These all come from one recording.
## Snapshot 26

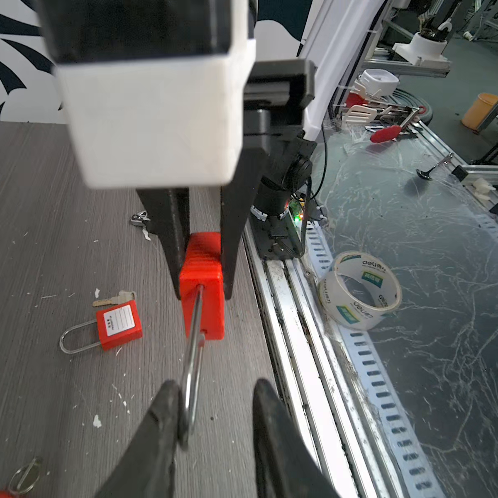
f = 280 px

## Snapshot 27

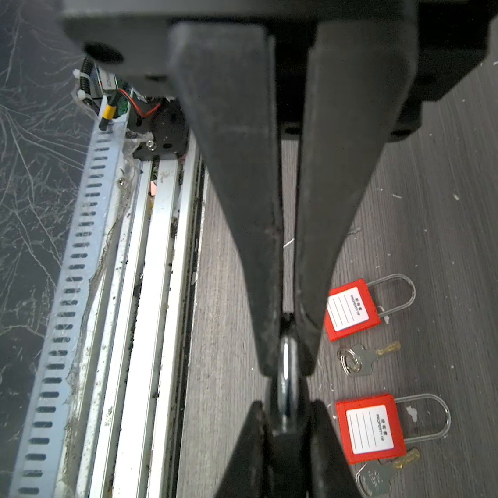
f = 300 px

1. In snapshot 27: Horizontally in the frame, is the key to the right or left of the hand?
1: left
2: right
2
